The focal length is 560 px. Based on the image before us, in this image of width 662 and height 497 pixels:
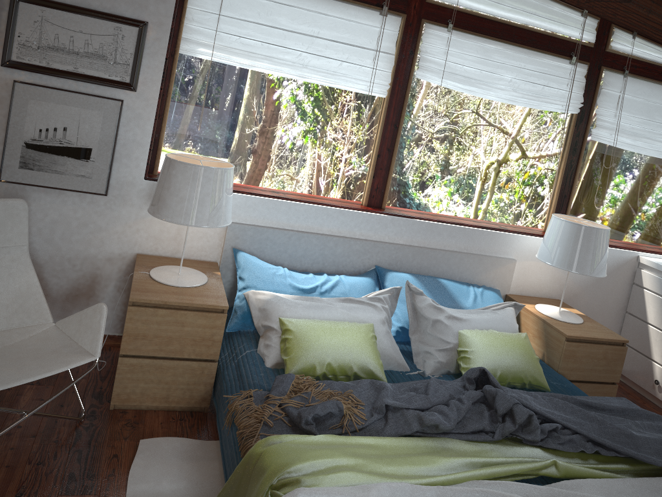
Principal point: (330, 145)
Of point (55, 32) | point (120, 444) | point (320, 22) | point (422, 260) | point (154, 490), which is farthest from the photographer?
point (422, 260)

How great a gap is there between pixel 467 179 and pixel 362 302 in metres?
1.22

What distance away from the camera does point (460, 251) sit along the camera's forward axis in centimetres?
356

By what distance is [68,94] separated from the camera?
2780 millimetres

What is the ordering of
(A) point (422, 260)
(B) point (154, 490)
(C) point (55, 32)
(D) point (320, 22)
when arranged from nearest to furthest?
(B) point (154, 490) < (C) point (55, 32) < (D) point (320, 22) < (A) point (422, 260)

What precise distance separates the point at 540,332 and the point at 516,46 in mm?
1750

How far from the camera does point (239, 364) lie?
2.54 m

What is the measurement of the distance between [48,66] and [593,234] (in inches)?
120

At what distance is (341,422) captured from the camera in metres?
2.08

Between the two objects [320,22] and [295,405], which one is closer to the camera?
[295,405]

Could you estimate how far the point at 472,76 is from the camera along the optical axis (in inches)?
138

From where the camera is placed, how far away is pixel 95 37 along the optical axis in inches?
110

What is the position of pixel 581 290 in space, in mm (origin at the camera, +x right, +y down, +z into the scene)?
(1713, 990, 3858)

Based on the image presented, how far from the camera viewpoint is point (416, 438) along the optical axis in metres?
2.04

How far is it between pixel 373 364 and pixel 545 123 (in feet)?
6.87

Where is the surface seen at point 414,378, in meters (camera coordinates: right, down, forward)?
(0.40, 1.10, 2.67)

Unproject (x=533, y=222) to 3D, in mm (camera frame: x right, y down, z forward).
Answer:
(1377, 524, 3844)

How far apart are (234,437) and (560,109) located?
9.27 feet

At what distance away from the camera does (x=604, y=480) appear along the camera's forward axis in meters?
2.04

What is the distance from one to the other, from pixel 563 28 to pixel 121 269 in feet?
10.1

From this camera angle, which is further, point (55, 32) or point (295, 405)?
point (55, 32)

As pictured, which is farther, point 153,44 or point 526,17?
point 526,17

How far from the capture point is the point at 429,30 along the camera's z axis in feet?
11.2
